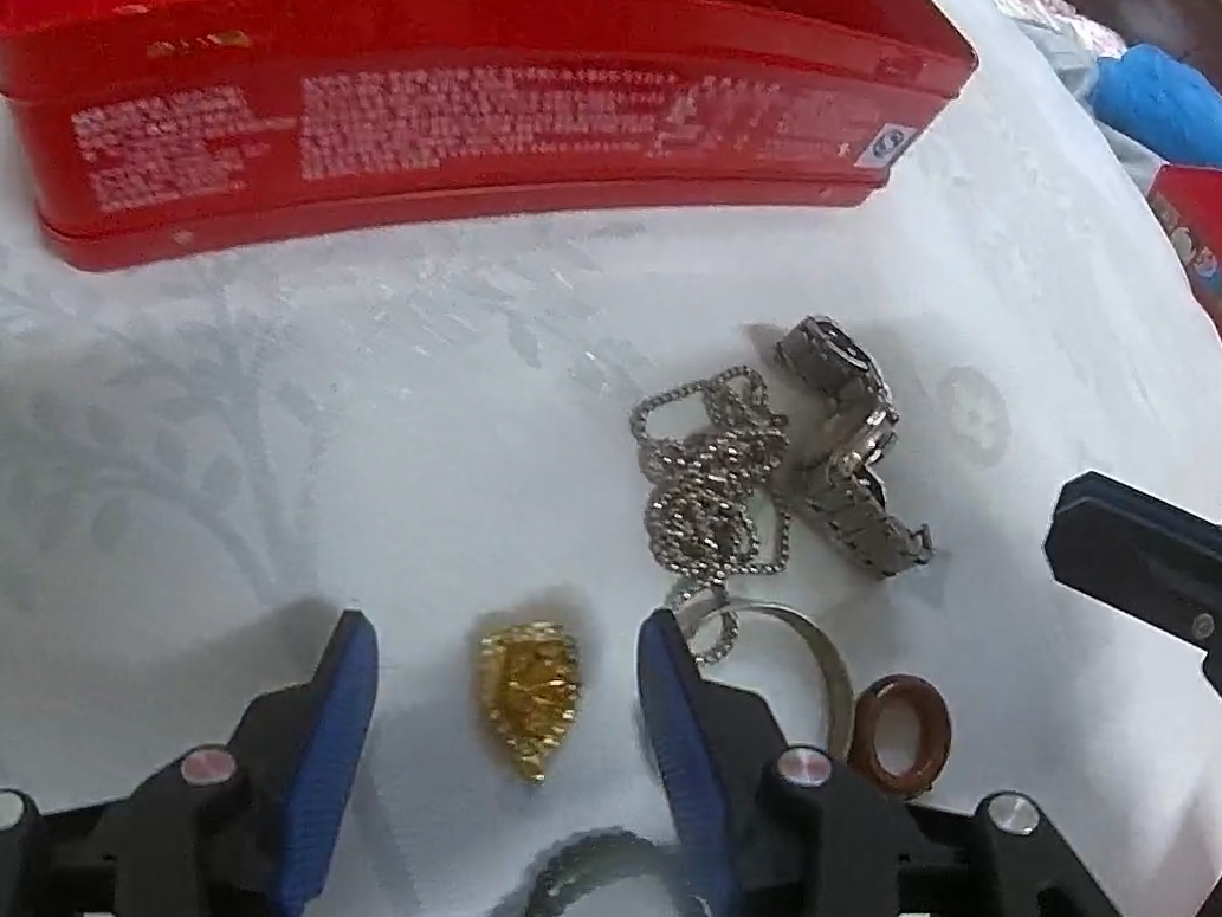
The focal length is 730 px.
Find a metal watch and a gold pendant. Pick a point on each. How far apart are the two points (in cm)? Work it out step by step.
Metal watch: at (842, 436), depth ≈ 15.4 cm
Gold pendant: at (528, 695), depth ≈ 12.8 cm
Difference in the image plane ≈ 8.7 cm
Depth difference = 15.4 - 12.8 = 2.6 cm
Distance = √(difference in the image plane² + depth difference²) = √(8.7² + 2.6²) = 9.1 cm
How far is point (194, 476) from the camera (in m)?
0.134
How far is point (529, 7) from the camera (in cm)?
11.6
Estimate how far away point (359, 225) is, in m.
0.162
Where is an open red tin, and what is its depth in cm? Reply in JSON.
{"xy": [458, 150], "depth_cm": 14.8}
